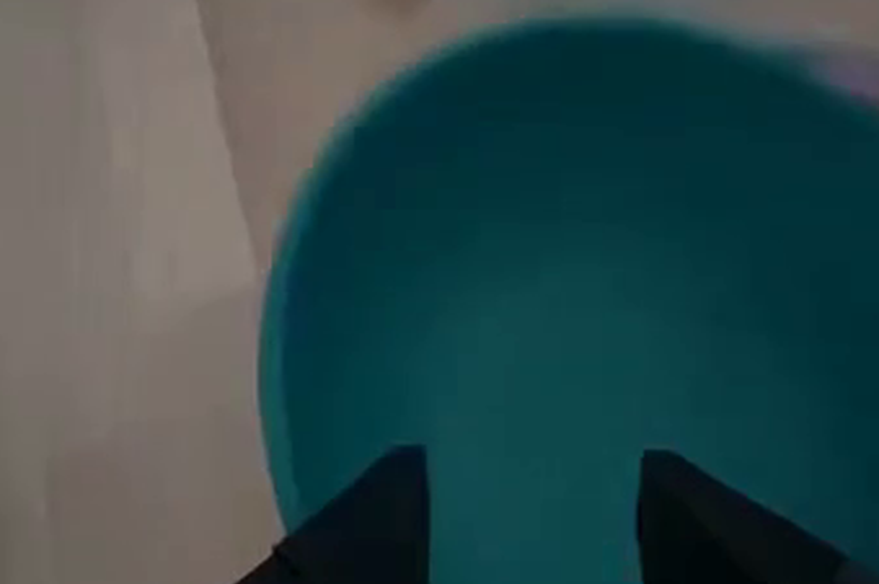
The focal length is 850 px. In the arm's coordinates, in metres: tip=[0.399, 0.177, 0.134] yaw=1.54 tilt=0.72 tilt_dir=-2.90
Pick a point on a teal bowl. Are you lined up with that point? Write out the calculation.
Teal bowl: pixel (629, 254)
Going straight down, the gripper lands at: (568, 540)
Gap right in the picture ≈ 0.016 m
Gap up in the picture ≈ 0.062 m
Picture right, in the arm's axes = (cos(yaw), sin(yaw)) = (cos(1.54), sin(1.54)) = (0.031, 1.000)
Picture up, in the arm's axes = (-sin(yaw), cos(yaw)) = (-1.000, 0.031)
Move = gap right * picture right + gap up * picture up = 0.016 * (0.031, 1.000) + 0.062 * (-1.000, 0.031) = (-0.062, 0.018) m
New position = tip + move = (0.399, 0.177) + (-0.062, 0.018) = (0.337, 0.195) m
Distance to move = sqrt((-0.062)^2 + 0.018^2) = 0.065 m
Lined up (within 0.02 m)? 0.065 >= 0.02, so no
